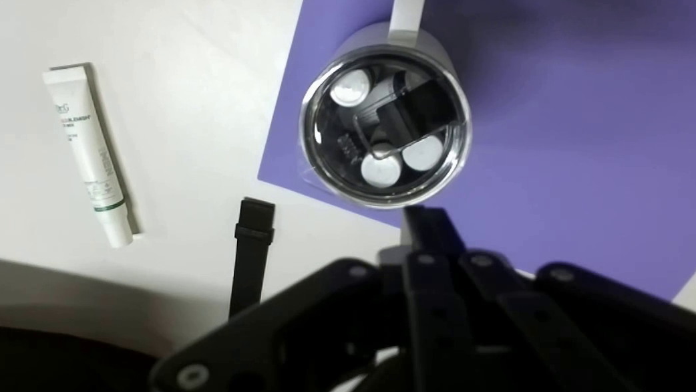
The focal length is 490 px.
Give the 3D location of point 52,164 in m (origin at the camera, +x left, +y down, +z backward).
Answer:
(0.238, -0.026, -0.389)

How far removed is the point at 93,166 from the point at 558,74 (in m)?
0.336

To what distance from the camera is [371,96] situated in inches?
9.62

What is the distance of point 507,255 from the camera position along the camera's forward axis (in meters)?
0.379

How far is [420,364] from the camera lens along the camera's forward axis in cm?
8.3

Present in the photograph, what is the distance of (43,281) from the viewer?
44.6 cm

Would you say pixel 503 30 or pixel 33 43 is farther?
pixel 33 43

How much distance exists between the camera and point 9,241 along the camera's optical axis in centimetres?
43.0

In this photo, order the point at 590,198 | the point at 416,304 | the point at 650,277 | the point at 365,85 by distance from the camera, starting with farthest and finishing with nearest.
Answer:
1. the point at 650,277
2. the point at 590,198
3. the point at 365,85
4. the point at 416,304

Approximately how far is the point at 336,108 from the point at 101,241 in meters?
0.279

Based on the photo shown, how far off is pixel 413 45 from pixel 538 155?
15.7cm

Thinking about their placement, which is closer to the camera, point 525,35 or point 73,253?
point 525,35

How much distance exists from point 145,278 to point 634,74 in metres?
0.407

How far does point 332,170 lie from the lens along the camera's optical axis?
0.844 feet

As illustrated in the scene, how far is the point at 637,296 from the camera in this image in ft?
0.375

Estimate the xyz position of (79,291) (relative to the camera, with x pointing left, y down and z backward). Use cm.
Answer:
(24.7, 8.8, -44.7)

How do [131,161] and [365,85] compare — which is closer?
[365,85]

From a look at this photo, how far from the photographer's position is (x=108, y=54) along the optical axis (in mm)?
343

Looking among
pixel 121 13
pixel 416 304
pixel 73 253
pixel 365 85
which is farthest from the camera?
pixel 73 253

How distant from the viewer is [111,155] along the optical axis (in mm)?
380

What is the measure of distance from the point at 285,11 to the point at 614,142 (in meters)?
0.235

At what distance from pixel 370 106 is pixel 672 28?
7.82 inches

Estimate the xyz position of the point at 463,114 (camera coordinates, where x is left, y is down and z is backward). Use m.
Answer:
(-0.055, -0.039, -0.234)
